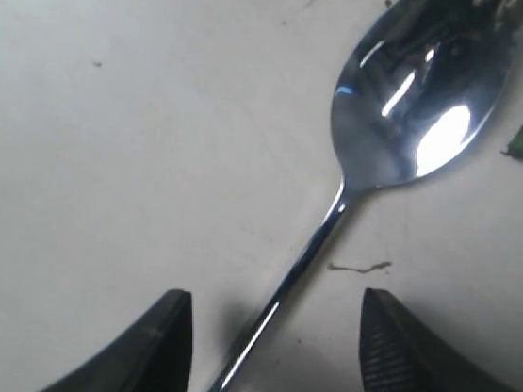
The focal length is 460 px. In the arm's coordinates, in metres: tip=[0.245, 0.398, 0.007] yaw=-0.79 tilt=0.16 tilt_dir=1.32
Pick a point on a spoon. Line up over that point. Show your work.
Spoon: pixel (418, 116)
Spot straight below the gripper: (283, 294)
Offset right in the picture ~ 0.034 m
Offset up in the picture ~ 0.053 m
Picture right, in the arm's axes = (cos(yaw), sin(yaw)) = (cos(-0.79), sin(-0.79)) = (0.704, -0.710)
Picture up, in the arm's axes = (-sin(yaw), cos(yaw)) = (0.710, 0.704)
Move = offset right * picture right + offset up * picture up = 0.034 * (0.704, -0.710) + 0.053 * (0.710, 0.704) = (0.062, 0.013) m
Target = tip + move = (0.245, 0.398) + (0.062, 0.013) = (0.307, 0.411) m
Distance to move = sqrt(0.062**2 + 0.013**2) = 0.063 m
Already lined up (within 0.02 m)? 0.063 >= 0.02, so no
